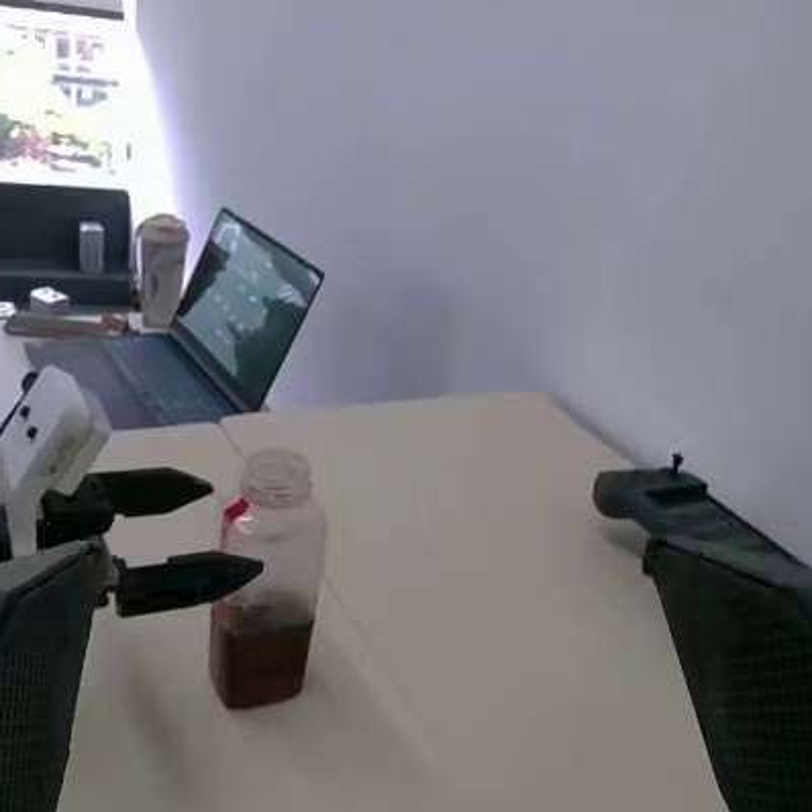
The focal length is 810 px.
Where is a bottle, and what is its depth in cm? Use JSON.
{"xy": [274, 525], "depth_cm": 45.2}
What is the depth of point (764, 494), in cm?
73.8
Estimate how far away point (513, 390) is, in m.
1.039
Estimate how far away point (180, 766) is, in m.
0.458
